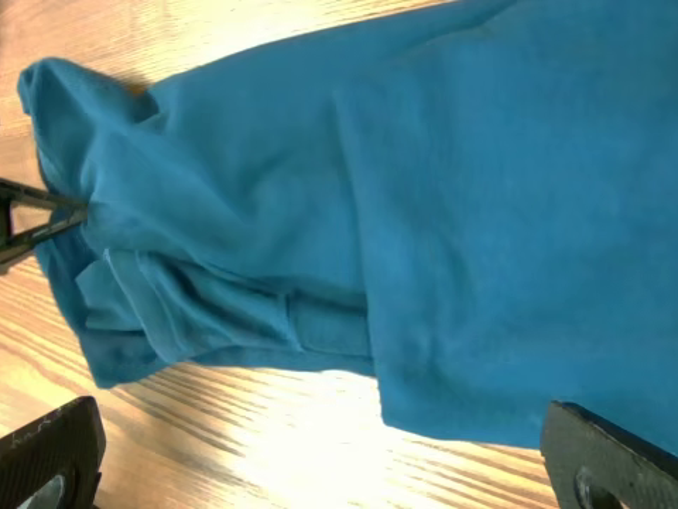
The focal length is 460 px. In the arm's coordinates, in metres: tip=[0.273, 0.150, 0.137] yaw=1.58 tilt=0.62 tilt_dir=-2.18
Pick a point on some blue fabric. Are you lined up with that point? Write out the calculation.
Blue fabric: at (403, 198)
Going straight down, the gripper lands at: (477, 309)
Gap right in the picture ≈ -0.035 m
Gap up in the picture ≈ 0.050 m
Picture right, in the arm's axes = (cos(yaw), sin(yaw)) = (cos(1.58), sin(1.58)) = (-0.009, 1.000)
Picture up, in the arm's axes = (-sin(yaw), cos(yaw)) = (-1.000, -0.009)
Move = gap right × picture right + gap up × picture up = -0.035 × (-0.009, 1.000) + 0.050 × (-1.000, -0.009) = (-0.050, -0.035) m
Target = tip + move = (0.273, 0.150) + (-0.050, -0.035) = (0.223, 0.115) m
Distance to move = √((-0.050)² + (-0.035)²) = 0.061 m
Lined up (within 0.02 m)? 0.061 ≥ 0.02, so no
